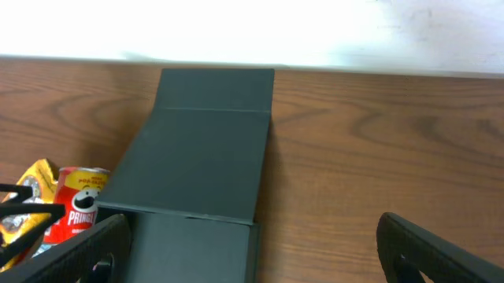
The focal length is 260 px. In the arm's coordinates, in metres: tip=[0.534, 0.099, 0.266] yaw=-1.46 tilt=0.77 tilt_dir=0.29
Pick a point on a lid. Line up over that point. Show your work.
Lid: at (204, 149)
Going straight down, the gripper lands at: (283, 229)
Offset right in the picture ≈ -0.104 m
Offset up in the picture ≈ 0.104 m
Picture right, in the arm's axes = (cos(yaw), sin(yaw)) = (cos(-1.46), sin(-1.46)) = (0.111, -0.994)
Picture up, in the arm's axes = (-sin(yaw), cos(yaw)) = (0.994, 0.111)
Move = offset right * picture right + offset up * picture up = -0.104 * (0.111, -0.994) + 0.104 * (0.994, 0.111) = (0.092, 0.115) m
Goal = tip + move = (0.534, 0.099) + (0.092, 0.115) = (0.626, 0.214) m
Length of the move = sqrt(0.092^2 + 0.115^2) = 0.147 m
Lined up already (within 0.02 m)? 0.147 >= 0.02, so no
